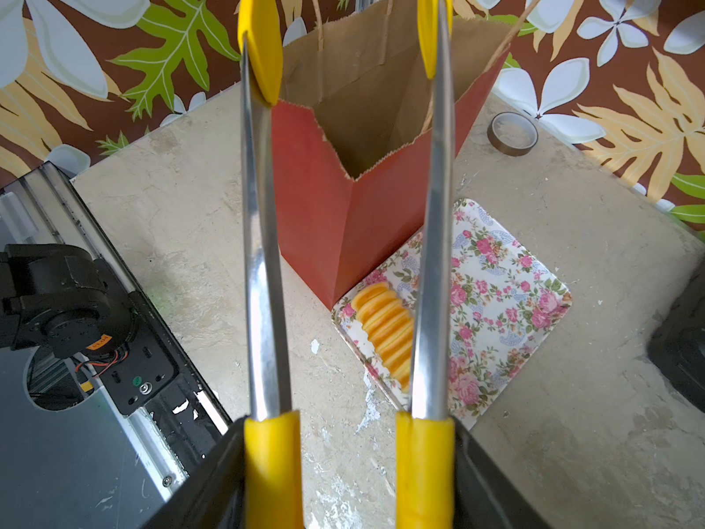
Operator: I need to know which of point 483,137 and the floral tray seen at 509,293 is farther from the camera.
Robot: Point 483,137, it's more distant.
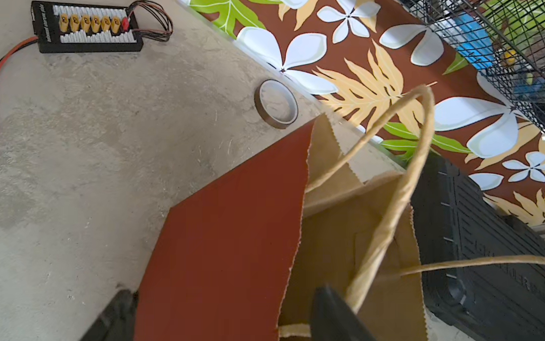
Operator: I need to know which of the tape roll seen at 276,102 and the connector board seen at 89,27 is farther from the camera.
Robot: The tape roll, it's more distant.
